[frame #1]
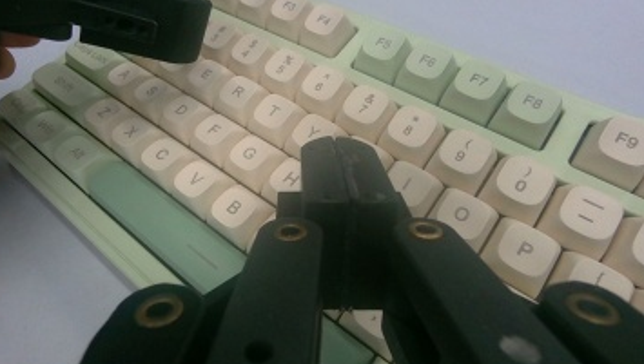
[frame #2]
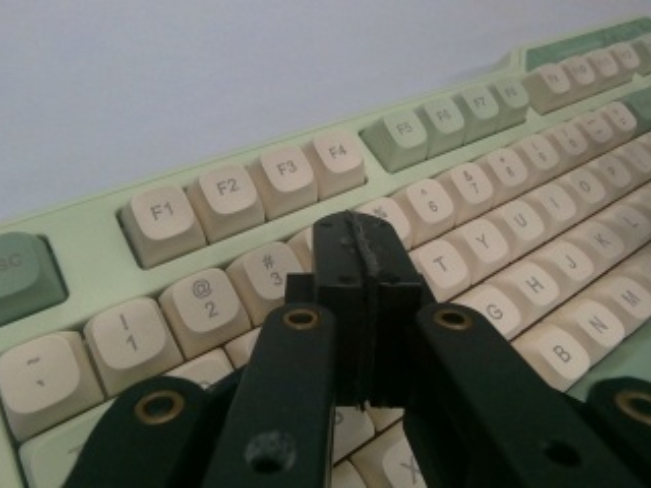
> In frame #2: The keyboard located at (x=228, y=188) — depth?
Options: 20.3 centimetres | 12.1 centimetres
12.1 centimetres
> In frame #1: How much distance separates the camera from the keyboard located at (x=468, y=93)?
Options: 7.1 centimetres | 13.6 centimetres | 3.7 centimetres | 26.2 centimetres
13.6 centimetres
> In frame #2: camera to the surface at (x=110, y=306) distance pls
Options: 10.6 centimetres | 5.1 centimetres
10.6 centimetres
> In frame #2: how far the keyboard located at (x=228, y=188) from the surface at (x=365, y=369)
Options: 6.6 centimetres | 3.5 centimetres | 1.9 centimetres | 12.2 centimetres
6.6 centimetres
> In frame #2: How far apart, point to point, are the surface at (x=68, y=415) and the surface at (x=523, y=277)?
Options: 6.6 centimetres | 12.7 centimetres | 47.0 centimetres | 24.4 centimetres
12.7 centimetres
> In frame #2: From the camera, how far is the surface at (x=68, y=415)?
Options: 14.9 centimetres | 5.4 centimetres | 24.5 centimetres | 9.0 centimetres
9.0 centimetres
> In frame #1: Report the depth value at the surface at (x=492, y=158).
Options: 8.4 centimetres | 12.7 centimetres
12.7 centimetres
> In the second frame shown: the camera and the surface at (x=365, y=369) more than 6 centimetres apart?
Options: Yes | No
Yes
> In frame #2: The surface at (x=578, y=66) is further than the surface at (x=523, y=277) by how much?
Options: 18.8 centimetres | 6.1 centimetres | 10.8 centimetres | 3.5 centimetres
6.1 centimetres
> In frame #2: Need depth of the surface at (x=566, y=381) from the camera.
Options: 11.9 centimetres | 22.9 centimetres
11.9 centimetres
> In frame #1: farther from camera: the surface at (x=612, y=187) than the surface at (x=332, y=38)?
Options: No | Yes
No
